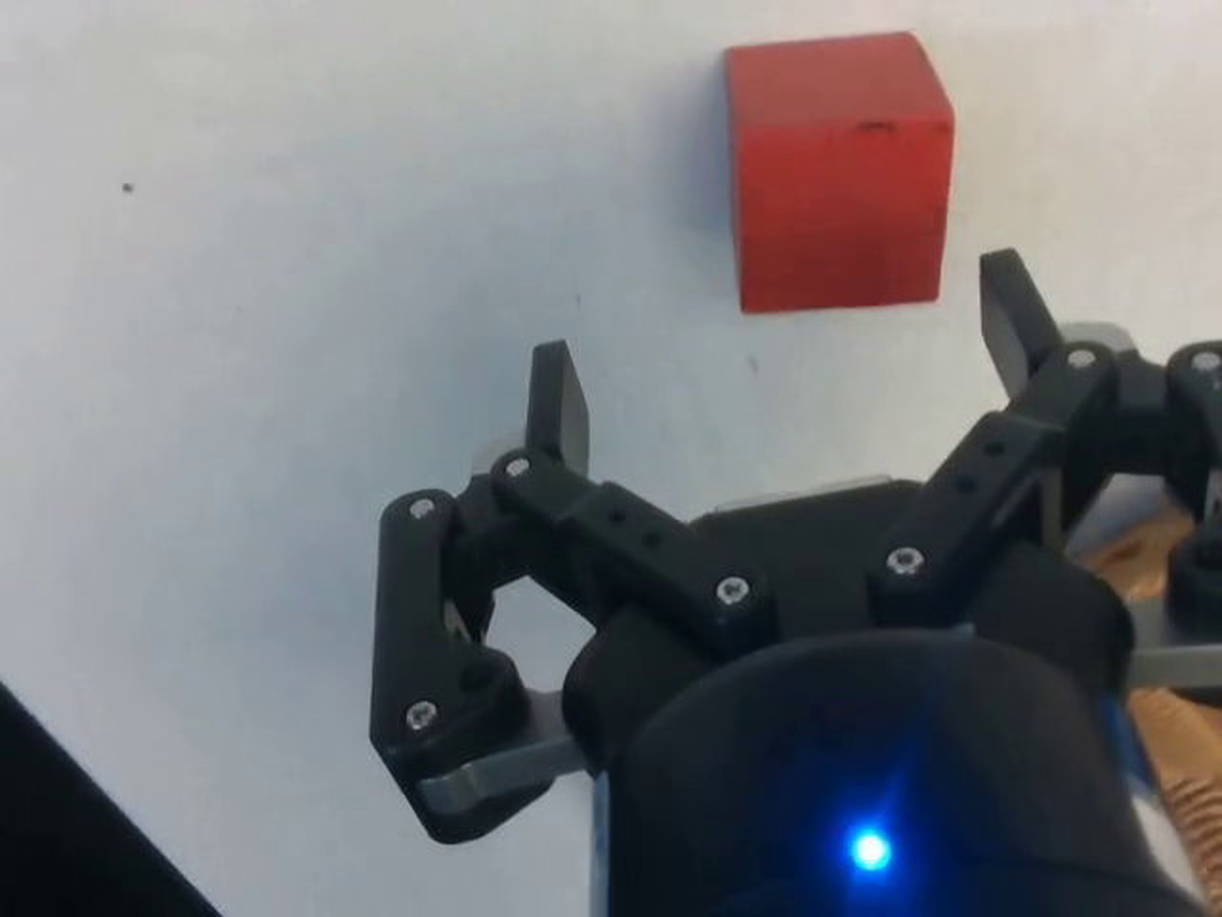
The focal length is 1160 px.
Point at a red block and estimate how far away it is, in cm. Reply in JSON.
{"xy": [839, 169], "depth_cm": 25.8}
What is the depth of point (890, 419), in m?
0.37
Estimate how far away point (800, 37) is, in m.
0.30
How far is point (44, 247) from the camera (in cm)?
34.3
